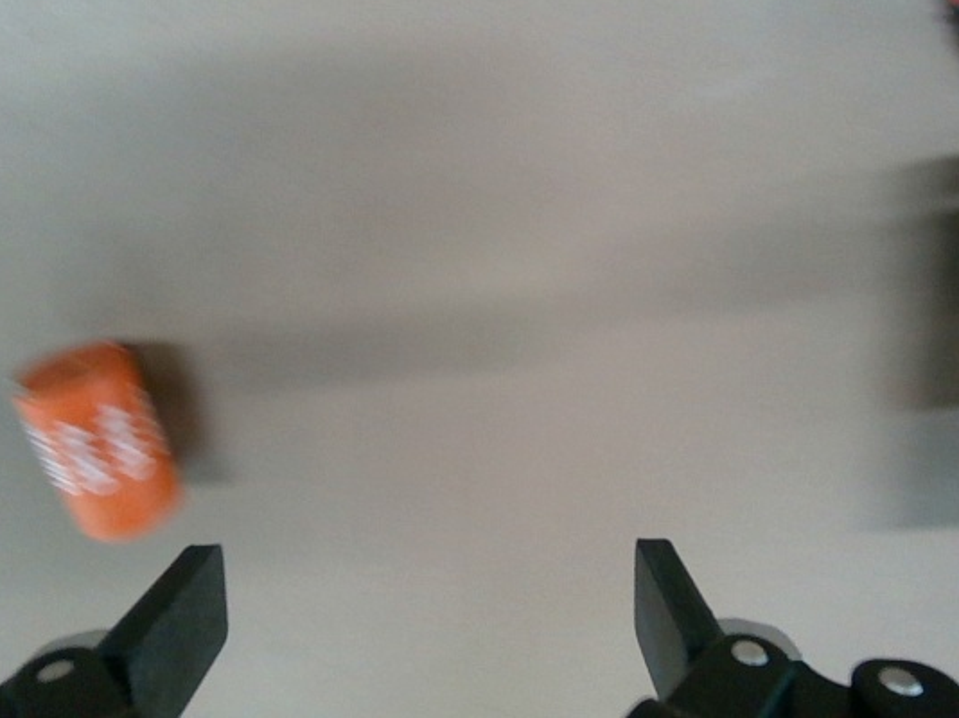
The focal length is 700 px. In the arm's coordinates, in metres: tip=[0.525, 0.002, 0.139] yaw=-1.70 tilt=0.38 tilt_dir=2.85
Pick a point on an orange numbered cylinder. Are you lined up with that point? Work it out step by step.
Orange numbered cylinder: pixel (83, 402)
Spot straight below the gripper: (474, 286)
Gap right in the picture ≈ -0.163 m
Gap up in the picture ≈ -0.037 m
Picture right, in the arm's axes = (cos(yaw), sin(yaw)) = (cos(-1.70), sin(-1.70)) = (-0.129, -0.992)
Picture up, in the arm's axes = (-sin(yaw), cos(yaw)) = (0.992, -0.129)
Move = gap right × picture right + gap up × picture up = -0.163 × (-0.129, -0.992) + (-0.037) × (0.992, -0.129) = (-0.016, 0.166) m
Target = tip + move = (0.525, 0.002) + (-0.016, 0.166) = (0.509, 0.168) m
Length of the move = √((-0.016)² + 0.166²) = 0.167 m
Lined up (within 0.02 m)? 0.167 ≥ 0.02, so no
